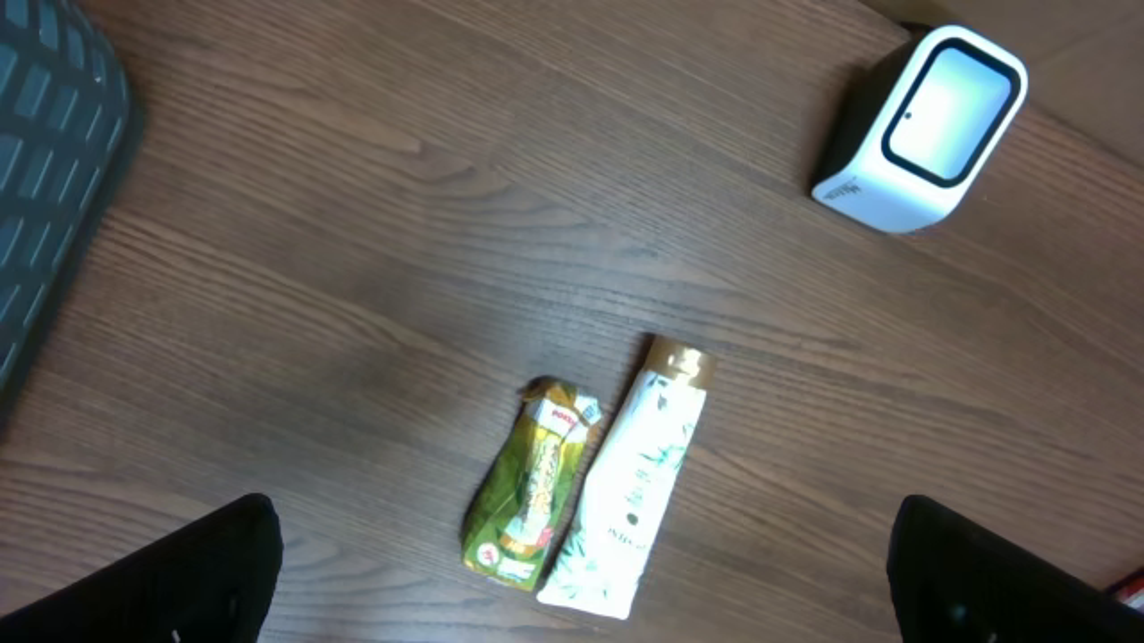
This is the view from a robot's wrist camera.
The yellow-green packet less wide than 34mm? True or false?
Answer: false
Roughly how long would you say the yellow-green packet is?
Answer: 137mm
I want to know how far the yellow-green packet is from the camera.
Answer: 378mm
